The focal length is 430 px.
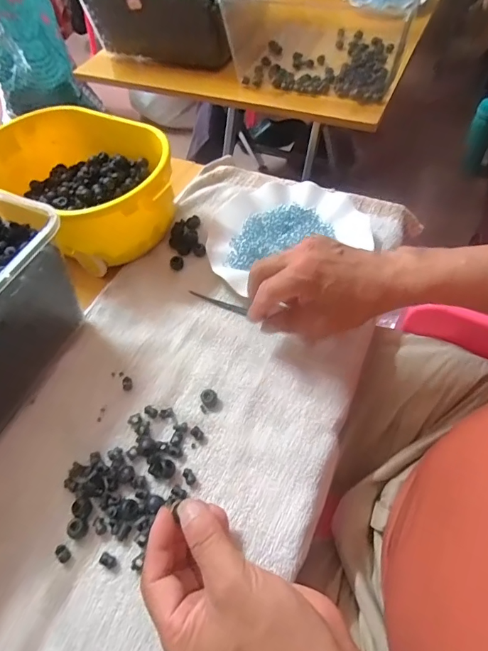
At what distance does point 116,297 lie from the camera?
482 millimetres

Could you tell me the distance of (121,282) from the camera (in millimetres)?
496

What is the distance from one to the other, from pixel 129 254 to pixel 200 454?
24.0cm

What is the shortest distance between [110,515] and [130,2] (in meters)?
0.789

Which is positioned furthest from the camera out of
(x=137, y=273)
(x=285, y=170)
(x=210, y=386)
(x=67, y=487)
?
(x=285, y=170)

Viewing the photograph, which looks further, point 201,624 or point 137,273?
point 137,273

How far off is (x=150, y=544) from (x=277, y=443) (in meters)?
0.135

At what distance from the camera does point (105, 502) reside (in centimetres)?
36.0

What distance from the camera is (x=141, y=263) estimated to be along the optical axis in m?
0.512

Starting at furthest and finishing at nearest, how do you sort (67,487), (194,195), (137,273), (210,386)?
(194,195)
(137,273)
(210,386)
(67,487)

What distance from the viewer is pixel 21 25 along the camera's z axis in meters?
1.216

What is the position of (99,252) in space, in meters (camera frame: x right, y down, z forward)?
(-0.159, -0.081, 0.471)

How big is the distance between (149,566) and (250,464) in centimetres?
11.7

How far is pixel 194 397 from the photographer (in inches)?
16.14

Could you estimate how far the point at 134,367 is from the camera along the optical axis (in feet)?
1.417

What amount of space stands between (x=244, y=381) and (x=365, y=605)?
0.680 ft

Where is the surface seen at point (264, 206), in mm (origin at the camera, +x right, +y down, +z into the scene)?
(25, -148, 528)

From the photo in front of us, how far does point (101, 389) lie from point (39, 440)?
2.63 inches

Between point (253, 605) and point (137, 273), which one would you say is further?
point (137, 273)

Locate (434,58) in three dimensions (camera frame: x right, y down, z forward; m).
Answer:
(0.690, -0.969, 1.511)

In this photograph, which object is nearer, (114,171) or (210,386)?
(210,386)

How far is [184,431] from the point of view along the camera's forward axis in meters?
0.389

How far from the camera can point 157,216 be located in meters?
0.465
